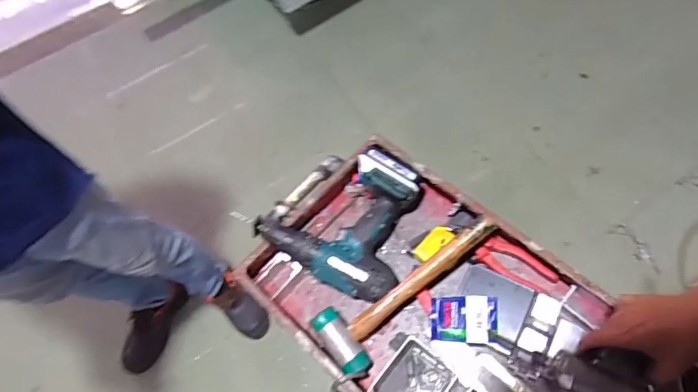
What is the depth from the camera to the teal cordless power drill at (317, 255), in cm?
83.3
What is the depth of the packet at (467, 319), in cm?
73.3
